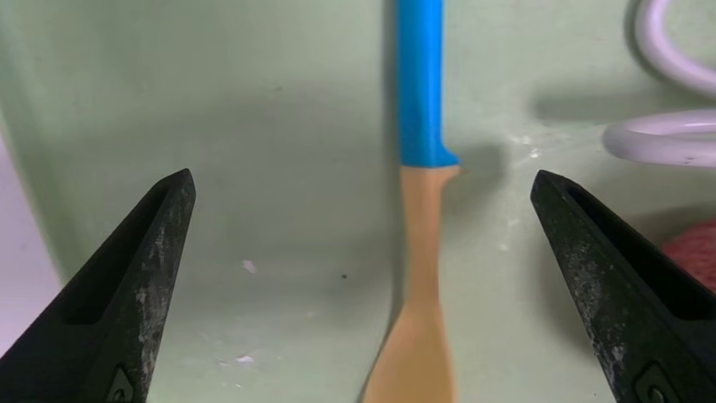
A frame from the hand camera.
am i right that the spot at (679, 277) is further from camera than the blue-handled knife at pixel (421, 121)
no
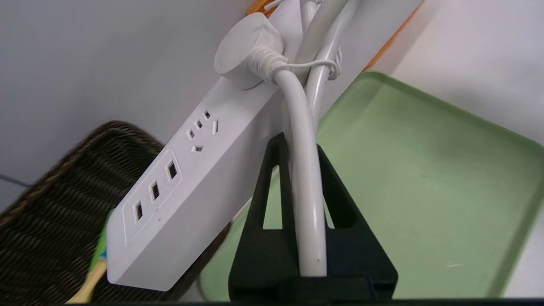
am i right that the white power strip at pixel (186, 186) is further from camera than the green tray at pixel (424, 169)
no
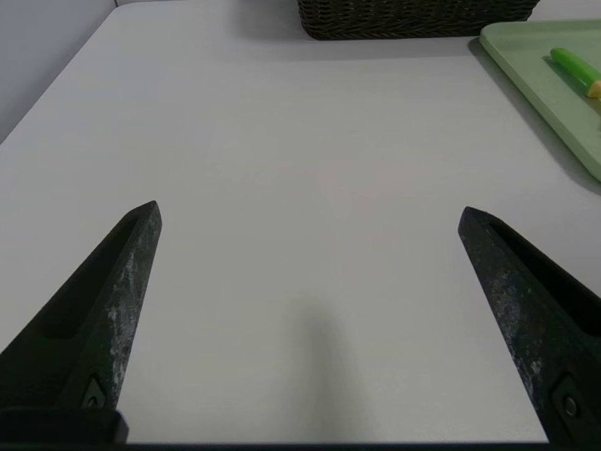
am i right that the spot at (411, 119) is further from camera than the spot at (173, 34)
no
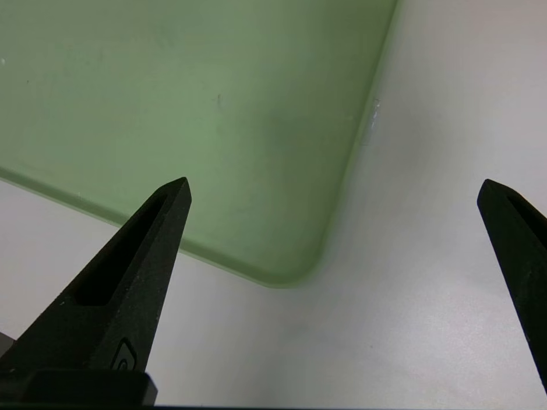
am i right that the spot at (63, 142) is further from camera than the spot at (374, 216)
yes
